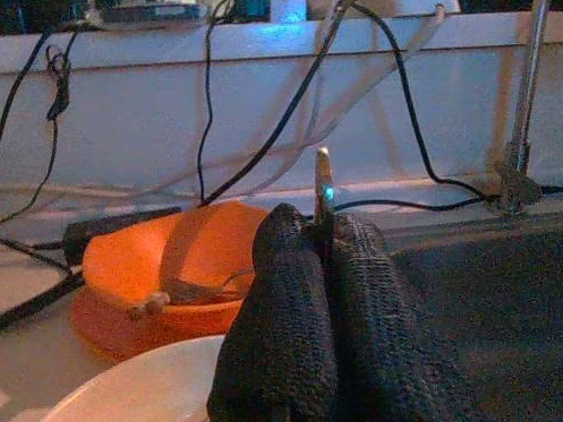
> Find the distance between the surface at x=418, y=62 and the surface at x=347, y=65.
~82 millimetres.
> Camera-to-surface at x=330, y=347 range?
~61 millimetres.
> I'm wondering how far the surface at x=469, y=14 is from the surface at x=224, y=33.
~263 millimetres.
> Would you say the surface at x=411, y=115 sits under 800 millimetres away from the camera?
Yes.
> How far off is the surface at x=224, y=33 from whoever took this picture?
~460 millimetres.
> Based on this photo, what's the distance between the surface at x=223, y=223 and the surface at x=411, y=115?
~218 millimetres.
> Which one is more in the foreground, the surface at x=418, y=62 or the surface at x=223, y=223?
The surface at x=223, y=223.
